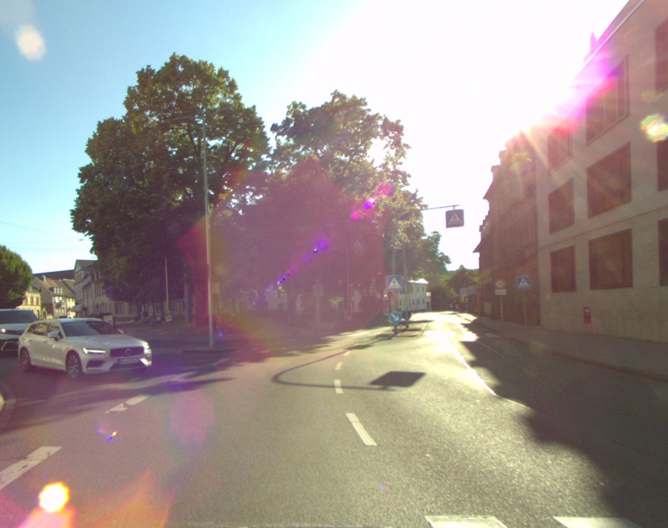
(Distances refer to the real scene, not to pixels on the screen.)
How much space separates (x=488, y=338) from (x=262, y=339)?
11355 mm

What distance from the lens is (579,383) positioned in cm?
1060

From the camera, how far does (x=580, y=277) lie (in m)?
21.8

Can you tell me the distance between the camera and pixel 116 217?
23.4 m

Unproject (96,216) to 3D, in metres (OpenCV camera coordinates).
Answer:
(-13.00, -2.69, 21.51)

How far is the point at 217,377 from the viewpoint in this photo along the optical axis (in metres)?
10.0

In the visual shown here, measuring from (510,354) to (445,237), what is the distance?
145ft

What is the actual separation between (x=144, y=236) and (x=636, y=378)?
20.4 m

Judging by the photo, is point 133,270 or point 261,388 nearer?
point 261,388

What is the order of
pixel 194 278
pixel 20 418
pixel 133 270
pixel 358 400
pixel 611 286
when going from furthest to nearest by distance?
1. pixel 133 270
2. pixel 194 278
3. pixel 611 286
4. pixel 358 400
5. pixel 20 418

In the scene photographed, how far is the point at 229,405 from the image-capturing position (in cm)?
691

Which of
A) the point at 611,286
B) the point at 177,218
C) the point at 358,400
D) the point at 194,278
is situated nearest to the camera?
the point at 358,400

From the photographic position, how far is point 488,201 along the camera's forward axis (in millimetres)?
45189

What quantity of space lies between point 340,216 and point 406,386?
19341 millimetres

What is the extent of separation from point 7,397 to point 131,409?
123 inches

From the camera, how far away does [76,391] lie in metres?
7.84

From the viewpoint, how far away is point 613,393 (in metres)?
9.34

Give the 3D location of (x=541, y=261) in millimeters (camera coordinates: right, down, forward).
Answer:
(10938, 77, 26992)

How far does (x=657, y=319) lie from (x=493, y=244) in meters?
28.5

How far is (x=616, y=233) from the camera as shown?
18849mm

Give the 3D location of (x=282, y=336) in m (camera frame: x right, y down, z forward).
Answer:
(-3.20, 4.17, 24.49)

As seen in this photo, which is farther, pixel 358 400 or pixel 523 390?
pixel 523 390

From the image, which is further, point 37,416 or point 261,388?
point 261,388
